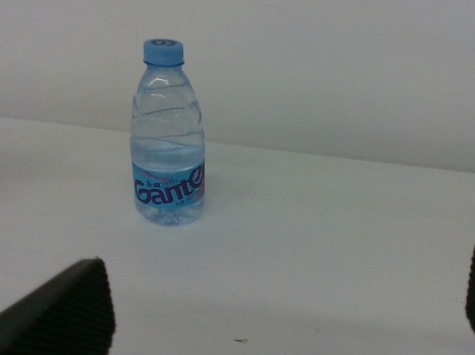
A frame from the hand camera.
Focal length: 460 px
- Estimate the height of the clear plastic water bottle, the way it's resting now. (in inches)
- 6.5in
